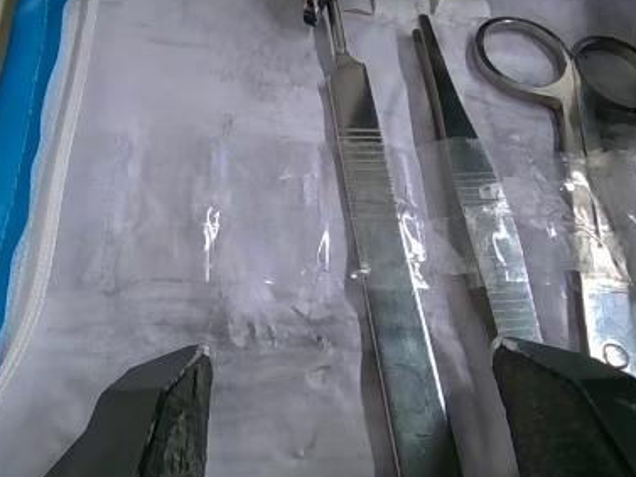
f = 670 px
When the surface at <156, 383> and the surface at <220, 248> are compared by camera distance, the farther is the surface at <220, 248>.
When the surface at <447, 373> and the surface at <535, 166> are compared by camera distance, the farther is the surface at <535, 166>.
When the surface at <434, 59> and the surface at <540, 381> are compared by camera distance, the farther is the surface at <434, 59>.
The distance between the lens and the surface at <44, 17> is 15.0 centimetres.
